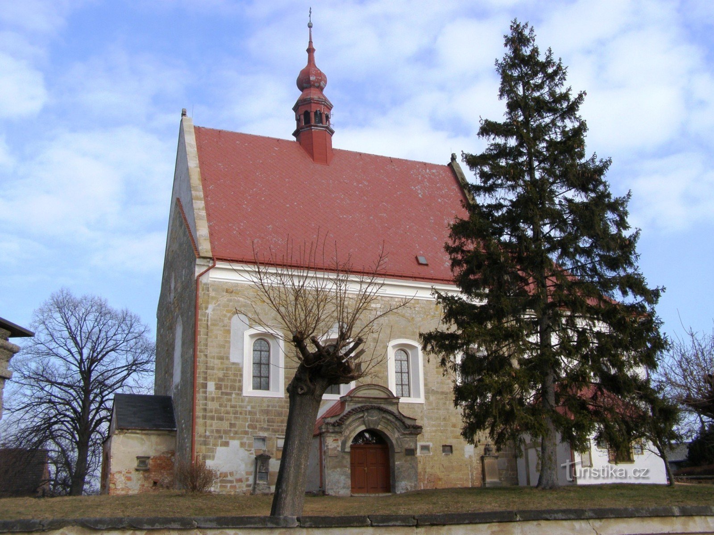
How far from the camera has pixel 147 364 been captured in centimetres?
3155

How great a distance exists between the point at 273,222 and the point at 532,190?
829cm

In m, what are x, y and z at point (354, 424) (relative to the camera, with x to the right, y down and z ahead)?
(-0.06, 3.86, 18.28)

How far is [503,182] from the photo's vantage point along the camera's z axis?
1611 cm

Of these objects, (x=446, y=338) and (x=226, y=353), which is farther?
(x=226, y=353)

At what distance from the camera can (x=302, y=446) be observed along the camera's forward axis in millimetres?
10695

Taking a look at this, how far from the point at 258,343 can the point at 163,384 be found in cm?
460

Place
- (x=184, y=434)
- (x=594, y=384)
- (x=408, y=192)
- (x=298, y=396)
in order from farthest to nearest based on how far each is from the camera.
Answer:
(x=408, y=192), (x=184, y=434), (x=594, y=384), (x=298, y=396)

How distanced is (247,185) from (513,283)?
9.76 metres

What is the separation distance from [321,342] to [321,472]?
353 centimetres

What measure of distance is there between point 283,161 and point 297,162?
0.50 m

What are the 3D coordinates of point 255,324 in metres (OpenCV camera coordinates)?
(-2.64, 1.49, 19.25)

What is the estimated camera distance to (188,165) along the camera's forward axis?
21.8m

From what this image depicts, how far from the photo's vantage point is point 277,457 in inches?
723

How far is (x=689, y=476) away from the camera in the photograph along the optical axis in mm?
23625

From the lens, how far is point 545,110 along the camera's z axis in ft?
53.6

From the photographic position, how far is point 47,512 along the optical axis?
12.9 meters

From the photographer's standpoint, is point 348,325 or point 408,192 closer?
point 348,325

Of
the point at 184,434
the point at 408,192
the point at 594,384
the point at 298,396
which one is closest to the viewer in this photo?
the point at 298,396

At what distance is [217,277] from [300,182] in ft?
17.5

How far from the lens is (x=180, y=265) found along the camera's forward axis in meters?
21.7

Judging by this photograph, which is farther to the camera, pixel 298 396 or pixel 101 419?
pixel 101 419

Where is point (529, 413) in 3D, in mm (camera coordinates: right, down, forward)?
(3249, 2769, 14039)
